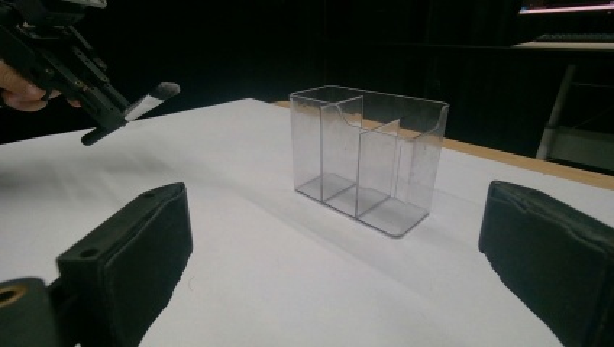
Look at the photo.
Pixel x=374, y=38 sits 1.522 m from the camera.
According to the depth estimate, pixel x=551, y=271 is 0.068 m from the camera.
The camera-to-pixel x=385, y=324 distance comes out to 0.184 m.
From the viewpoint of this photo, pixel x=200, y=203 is 0.316 m away.
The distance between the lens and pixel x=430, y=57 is 1.152 m.
